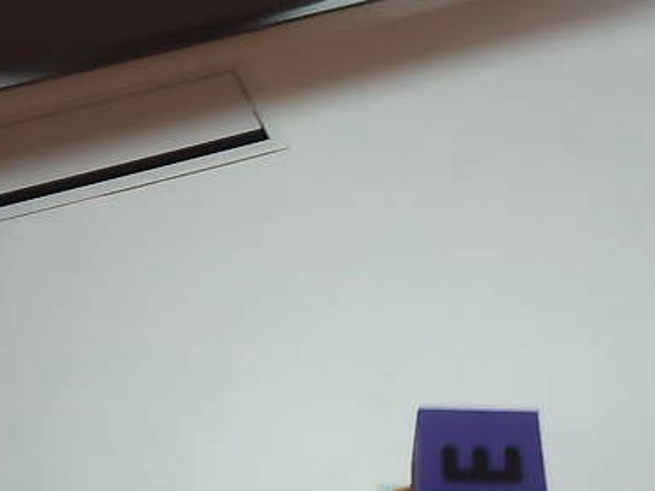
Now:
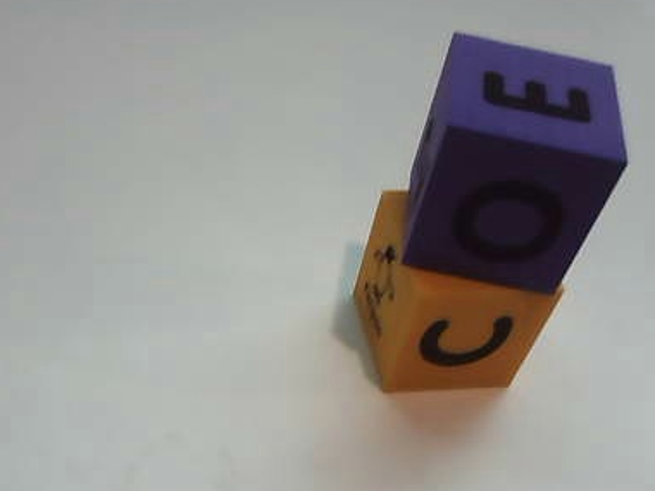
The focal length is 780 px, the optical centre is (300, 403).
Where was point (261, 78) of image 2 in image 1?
[293, 329]
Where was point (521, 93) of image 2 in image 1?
[470, 463]
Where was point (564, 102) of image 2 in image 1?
[501, 465]
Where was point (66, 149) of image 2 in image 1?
[160, 442]
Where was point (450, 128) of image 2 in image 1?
out of view
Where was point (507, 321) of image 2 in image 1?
out of view
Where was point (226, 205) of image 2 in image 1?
[284, 469]
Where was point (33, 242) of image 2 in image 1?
out of view
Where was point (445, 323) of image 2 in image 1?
out of view
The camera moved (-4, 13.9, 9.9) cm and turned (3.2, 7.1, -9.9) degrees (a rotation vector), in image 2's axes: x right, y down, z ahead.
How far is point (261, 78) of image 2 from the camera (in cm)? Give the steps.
Same point in image 1: (293, 329)
Lens distortion: small
Without the rotation = (293, 329) rotated by (-3.2, -7.1, 9.9) degrees = (206, 364)
Disparity in y = 364 - 78 = 286 px
Pixels from centre = 364 - 403 = -39 px
Depth = (focal length · move down - pixels from centre · move ahead) / disparity = (780 · 13.9 - (-39) · 9.9) / 286 = (10842 - (-386.1)) / 286 = 11228.1 / 286 = 39.3 cm
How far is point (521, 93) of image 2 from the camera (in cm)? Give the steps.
Same point in image 1: (470, 463)
Lens distortion: small
Without the rotation = (470, 463) rotated by (-3.2, -7.1, 9.9) degrees = (356, 525)
Disparity in y = 525 - 93 = 432 px
Pixels from centre = 525 - 403 = 122 px
Depth = (focal length · move down - pixels from centre · move ahead) / disparity = (780 · 13.9 - 122 · 9.9) / 432 = (10842 - 1207.8) / 432 = 9634.2 / 432 = 22.3 cm
